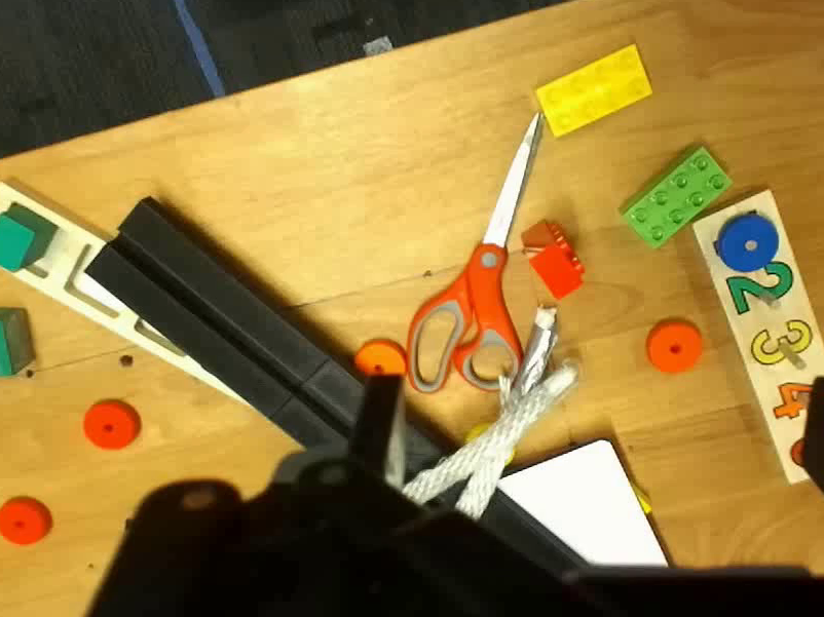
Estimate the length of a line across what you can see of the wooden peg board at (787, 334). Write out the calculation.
Physical size ≈ 5.5 cm
Opposite edges: (740, 352), (818, 323)
Size in the image = sqrt((818 - 740)^2 + (352 - 323)^2) = 83 px
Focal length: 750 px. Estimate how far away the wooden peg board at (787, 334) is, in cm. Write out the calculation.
Depth = focal length * physical size / size in the image = 750 * 5.5 / 83 = 49.7 cm
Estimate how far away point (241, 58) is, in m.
1.346
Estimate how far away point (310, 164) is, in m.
0.489
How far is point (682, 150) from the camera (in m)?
0.486
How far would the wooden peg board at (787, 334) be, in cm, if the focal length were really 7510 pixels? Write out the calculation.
Depth = focal length * physical size / size in the image = 7510 * 5.5 / 83 = 497.7 cm
